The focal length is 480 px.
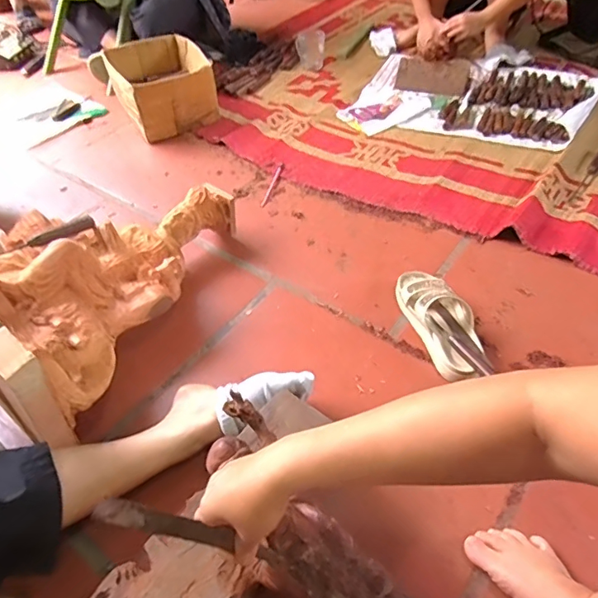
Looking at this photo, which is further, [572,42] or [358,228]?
[572,42]

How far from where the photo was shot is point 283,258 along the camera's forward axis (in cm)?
97.5

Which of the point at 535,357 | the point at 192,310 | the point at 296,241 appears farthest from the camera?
the point at 296,241

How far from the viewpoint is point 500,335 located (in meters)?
0.812

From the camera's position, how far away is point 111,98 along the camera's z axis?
57.57 inches

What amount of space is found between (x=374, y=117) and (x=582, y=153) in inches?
20.78

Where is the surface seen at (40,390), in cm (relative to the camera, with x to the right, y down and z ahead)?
(-30.1, 10.6, 56.1)

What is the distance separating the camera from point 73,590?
23.25 inches

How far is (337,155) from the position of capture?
4.012 feet

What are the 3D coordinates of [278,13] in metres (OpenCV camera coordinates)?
(-0.088, -1.240, 2.083)

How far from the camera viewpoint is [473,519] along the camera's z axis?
2.003ft

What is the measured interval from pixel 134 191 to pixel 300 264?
506mm

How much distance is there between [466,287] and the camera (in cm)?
88.9

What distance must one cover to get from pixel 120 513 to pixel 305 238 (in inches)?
27.39

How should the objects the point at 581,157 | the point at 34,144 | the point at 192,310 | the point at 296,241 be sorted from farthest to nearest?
the point at 34,144
the point at 581,157
the point at 296,241
the point at 192,310

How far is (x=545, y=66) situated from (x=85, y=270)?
145.2 cm

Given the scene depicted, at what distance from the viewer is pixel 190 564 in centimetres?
51.8

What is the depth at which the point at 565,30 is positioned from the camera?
1618 mm

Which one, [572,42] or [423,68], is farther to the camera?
[572,42]

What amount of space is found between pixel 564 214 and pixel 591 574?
2.292ft

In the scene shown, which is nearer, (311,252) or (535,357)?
(535,357)

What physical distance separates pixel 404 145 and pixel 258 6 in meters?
1.301

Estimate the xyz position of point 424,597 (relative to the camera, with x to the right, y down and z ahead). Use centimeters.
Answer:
(14.3, 34.2, 55.4)
